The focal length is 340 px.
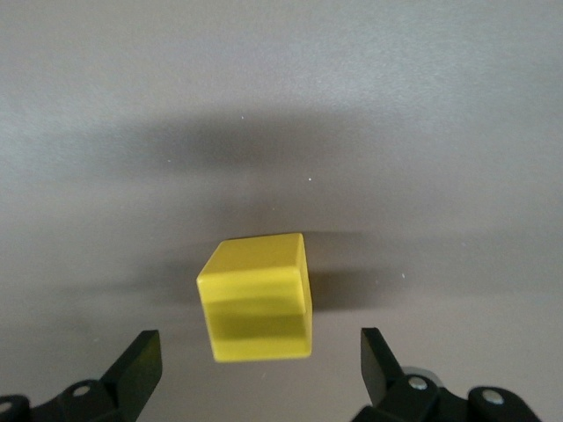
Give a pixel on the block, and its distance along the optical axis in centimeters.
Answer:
(258, 297), 16.0 centimeters

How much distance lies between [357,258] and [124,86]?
164 millimetres

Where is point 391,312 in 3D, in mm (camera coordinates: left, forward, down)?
(-66, 210, 62)

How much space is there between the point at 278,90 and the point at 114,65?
0.297 ft

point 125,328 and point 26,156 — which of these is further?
point 125,328

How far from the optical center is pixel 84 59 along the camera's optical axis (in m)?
0.184

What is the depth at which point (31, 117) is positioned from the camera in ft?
0.643

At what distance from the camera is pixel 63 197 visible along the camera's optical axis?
209mm

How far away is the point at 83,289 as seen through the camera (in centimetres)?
22.6

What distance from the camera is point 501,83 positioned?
0.553 ft

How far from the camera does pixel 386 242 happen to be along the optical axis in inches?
7.78

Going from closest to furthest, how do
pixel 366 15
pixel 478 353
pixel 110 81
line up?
pixel 366 15
pixel 110 81
pixel 478 353

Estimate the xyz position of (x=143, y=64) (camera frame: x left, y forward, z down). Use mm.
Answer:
(75, 182, -80)

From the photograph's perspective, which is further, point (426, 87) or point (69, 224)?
point (69, 224)

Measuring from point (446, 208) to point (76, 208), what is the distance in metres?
0.220

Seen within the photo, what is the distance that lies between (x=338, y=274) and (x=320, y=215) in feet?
0.128

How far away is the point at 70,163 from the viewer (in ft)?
0.663

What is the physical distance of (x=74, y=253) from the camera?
0.219 meters
